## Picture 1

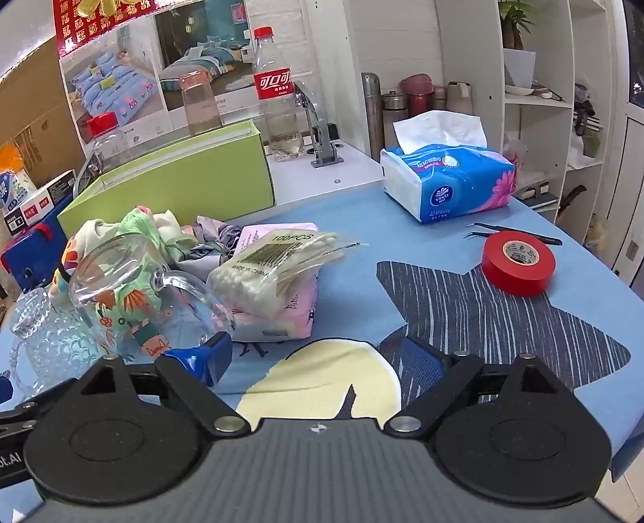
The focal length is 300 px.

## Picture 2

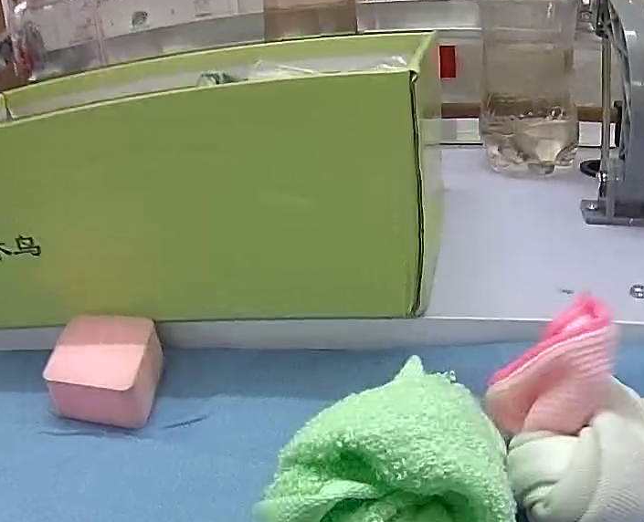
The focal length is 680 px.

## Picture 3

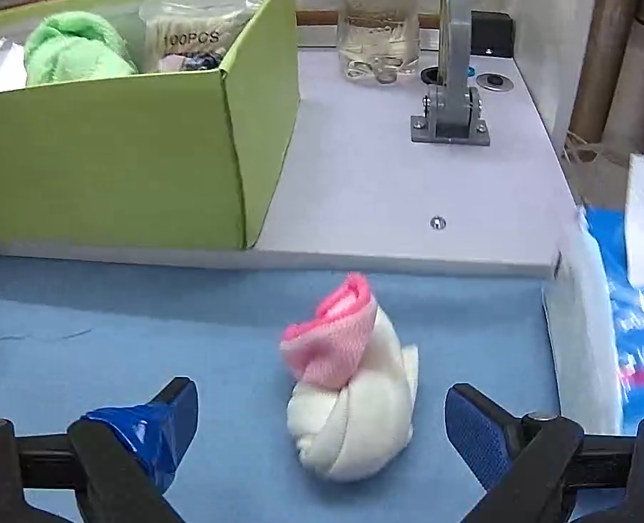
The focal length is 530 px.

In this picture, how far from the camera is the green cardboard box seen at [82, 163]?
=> The distance from the camera to the green cardboard box seen at [82, 163] is 0.208 metres.
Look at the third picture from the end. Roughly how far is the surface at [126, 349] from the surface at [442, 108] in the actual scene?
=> A string stretched from the surface at [126, 349] to the surface at [442, 108] would measure 0.718 metres.
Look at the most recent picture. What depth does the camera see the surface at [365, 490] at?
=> The camera is separated from the surface at [365, 490] by 0.172 metres.
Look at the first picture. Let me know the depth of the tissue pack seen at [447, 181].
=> Looking through the camera, the tissue pack seen at [447, 181] is about 0.263 metres away.
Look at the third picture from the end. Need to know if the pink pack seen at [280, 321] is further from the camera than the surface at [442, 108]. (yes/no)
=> no
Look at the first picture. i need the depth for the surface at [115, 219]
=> The range from the camera to the surface at [115, 219] is 0.291 metres.
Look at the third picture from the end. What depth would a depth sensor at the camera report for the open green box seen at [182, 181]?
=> Relative to the camera, the open green box seen at [182, 181] sits at a depth of 0.295 metres.
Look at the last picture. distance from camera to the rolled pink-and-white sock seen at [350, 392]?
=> The picture puts the rolled pink-and-white sock seen at [350, 392] at a depth of 0.169 metres.
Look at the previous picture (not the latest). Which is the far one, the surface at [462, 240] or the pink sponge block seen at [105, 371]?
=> Out of the surface at [462, 240] and the pink sponge block seen at [105, 371], the one further from the camera is the surface at [462, 240].
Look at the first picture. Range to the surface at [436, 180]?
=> From where the picture was taken, the surface at [436, 180] is about 0.262 metres away.
